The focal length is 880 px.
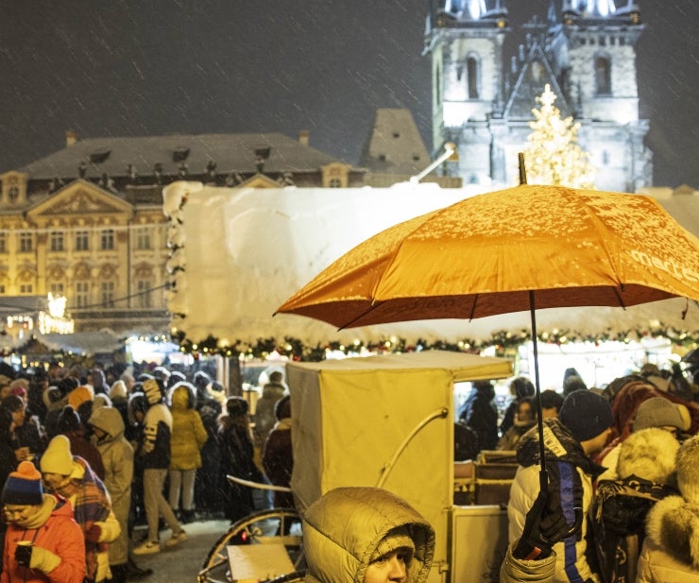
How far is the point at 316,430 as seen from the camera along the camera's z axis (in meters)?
5.76

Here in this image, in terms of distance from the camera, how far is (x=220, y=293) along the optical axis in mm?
10547

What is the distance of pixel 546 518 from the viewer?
8.36 ft

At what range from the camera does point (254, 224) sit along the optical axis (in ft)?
36.8

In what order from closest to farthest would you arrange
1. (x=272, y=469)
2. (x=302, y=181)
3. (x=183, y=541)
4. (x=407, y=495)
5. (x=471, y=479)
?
(x=407, y=495), (x=471, y=479), (x=272, y=469), (x=183, y=541), (x=302, y=181)

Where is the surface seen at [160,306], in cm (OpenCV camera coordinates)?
(-1271, 102, 5901)

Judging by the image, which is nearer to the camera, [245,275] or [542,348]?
[245,275]

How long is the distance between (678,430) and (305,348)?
17.5 feet

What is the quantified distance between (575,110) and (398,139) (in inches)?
613

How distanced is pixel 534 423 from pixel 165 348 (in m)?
28.0

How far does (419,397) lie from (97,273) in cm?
5735

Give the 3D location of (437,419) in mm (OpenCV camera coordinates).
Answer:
(568, 821, 5659)

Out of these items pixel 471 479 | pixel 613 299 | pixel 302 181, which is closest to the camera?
pixel 613 299

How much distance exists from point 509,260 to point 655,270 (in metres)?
0.46

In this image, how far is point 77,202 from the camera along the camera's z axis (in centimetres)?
5974

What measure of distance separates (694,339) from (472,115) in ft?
230

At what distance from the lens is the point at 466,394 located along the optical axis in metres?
13.6

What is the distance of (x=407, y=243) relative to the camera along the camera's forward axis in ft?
10.1

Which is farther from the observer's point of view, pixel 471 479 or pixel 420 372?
pixel 471 479

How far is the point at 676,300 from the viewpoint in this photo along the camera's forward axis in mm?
9945

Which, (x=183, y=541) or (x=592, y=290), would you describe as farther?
(x=183, y=541)

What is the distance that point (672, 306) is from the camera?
10468 millimetres

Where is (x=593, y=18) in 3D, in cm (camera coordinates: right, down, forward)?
(2142, -2391, 7975)
